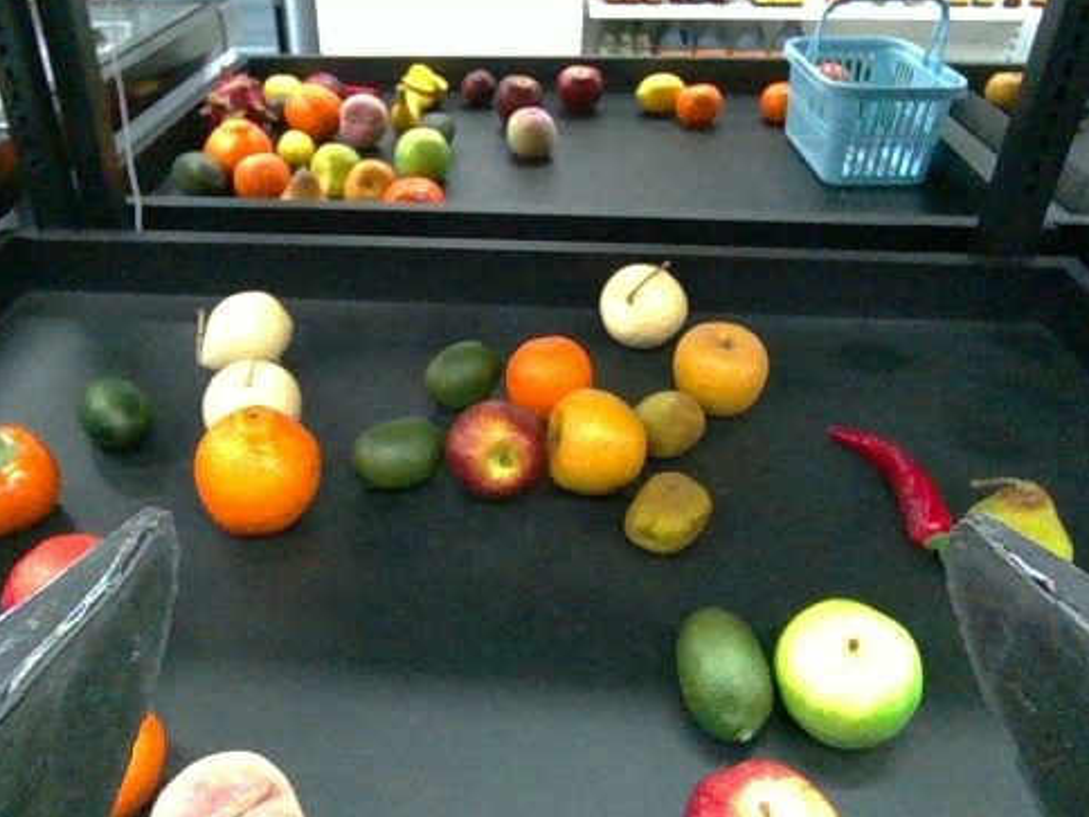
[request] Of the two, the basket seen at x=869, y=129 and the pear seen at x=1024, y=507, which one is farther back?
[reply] The basket
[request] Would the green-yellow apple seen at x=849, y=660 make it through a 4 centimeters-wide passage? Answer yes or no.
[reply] No
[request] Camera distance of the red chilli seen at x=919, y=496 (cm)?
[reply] 69.8 centimeters
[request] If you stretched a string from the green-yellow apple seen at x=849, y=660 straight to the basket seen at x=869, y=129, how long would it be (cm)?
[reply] 93.0 centimeters
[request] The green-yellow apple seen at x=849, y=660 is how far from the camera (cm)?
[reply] 52.2 centimeters
